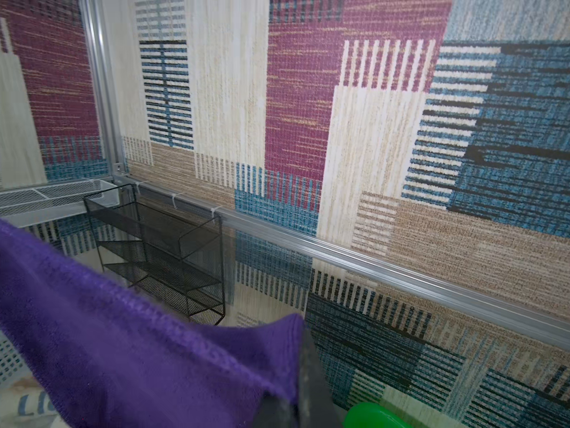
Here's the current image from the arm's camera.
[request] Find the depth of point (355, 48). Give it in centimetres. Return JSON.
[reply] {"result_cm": 36.3}
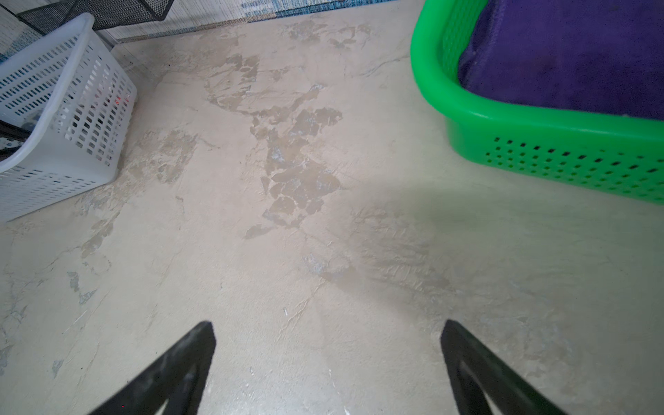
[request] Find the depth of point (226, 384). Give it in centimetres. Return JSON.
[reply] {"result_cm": 20.7}
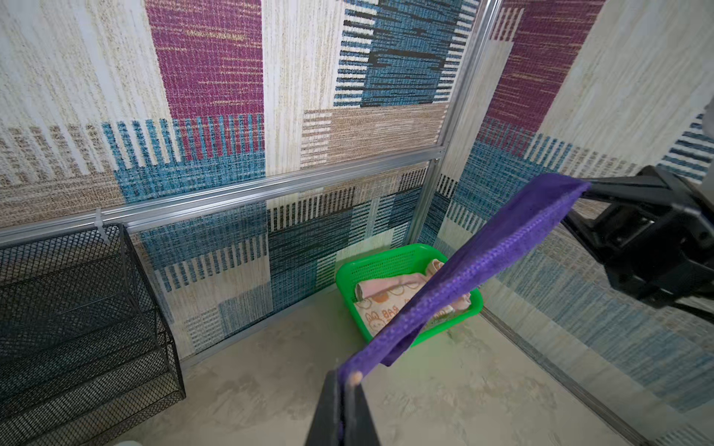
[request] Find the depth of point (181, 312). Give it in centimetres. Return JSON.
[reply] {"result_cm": 53.0}
